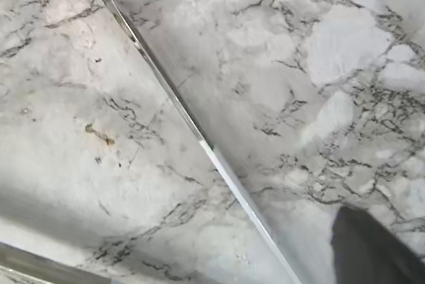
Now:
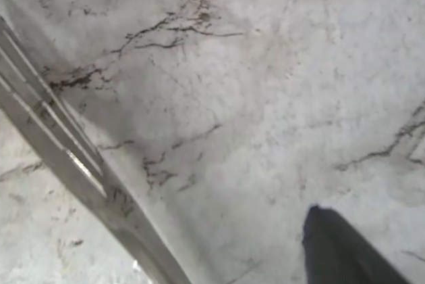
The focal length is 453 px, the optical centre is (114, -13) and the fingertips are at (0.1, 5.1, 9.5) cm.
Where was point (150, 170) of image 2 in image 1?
[134, 18]
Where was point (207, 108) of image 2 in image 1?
out of view
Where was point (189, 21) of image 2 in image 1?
out of view
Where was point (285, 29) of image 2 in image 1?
out of view
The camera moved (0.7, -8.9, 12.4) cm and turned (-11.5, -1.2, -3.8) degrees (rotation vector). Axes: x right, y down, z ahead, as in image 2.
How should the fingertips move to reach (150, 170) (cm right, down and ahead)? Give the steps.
Match in image 1: (134, 18)
Lens distortion: small
Without the rotation = (134, 18) rotated by (11.5, 1.2, 3.8) degrees = (145, -72)
Disparity in y = -72 − 170 = -242 px
Pixels from centre = -72 − (-13) = -59 px
Depth = (focal length × move down − pixels from centre × move ahead) / disparity = (453 × (-8.9) − (-59) × 12.4) / (-242) = (-4031.7 − (-731.6)) / (-242) = -3300.1 / (-242) = 13.6 cm
Right of the camera ≈ 1.1 cm
Down from the camera ≈ 5.1 cm
From the fingertips = (right, down, depth) − fingertips = (1.1, 5.1, 13.6) − (0.1, 5.1, 9.5) = (1.0, 0.0, 4.1) cm
Between the fingers? no
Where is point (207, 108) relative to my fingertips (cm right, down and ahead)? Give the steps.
Match in image 1: out of view, so can't triangulate
Depth ≈ 14.1 cm
Right of the camera ≈ 2.9 cm
Down from the camera ≈ 3.5 cm
From the fingertips = (right, down, depth) − fingertips = (2.9, 3.5, 14.1) − (0.1, 5.1, 9.5) = (2.8, -1.6, 4.6) cm
Between the fingers? no
